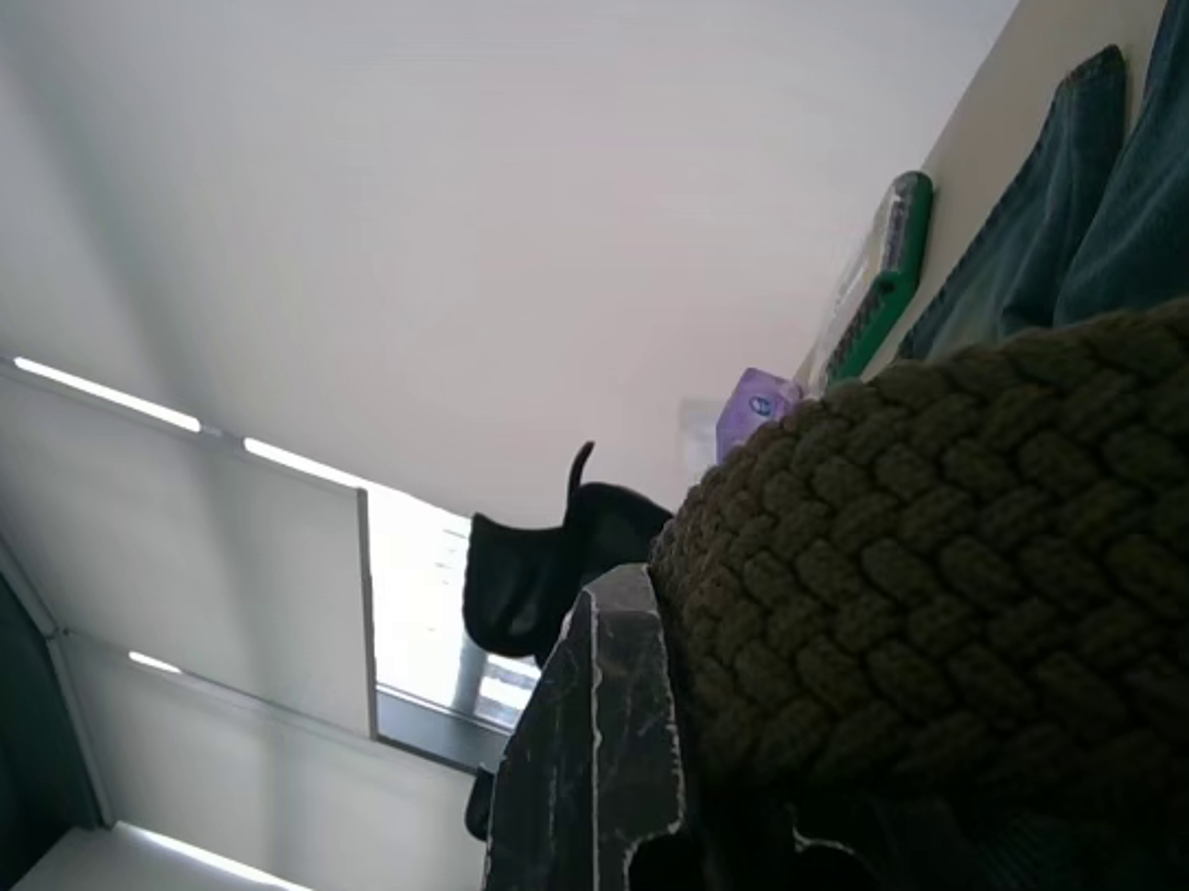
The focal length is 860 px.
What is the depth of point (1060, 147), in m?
0.365
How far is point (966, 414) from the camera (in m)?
0.066
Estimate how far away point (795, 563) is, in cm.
6.7
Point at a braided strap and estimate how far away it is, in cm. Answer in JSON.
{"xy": [1008, 574], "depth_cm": 6.0}
